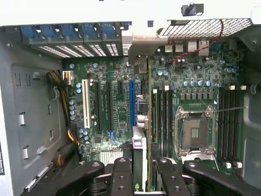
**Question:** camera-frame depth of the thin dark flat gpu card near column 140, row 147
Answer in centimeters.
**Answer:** approx. 12.7cm

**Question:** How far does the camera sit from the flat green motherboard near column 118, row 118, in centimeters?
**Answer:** approx. 29.5cm

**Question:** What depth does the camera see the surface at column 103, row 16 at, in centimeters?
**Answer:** approx. 13.5cm

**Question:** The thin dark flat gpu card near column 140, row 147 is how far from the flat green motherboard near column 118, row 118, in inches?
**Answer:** approx. 6.7in

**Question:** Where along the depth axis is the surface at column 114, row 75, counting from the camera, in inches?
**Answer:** approx. 11.3in

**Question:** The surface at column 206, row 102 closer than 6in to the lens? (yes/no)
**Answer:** no

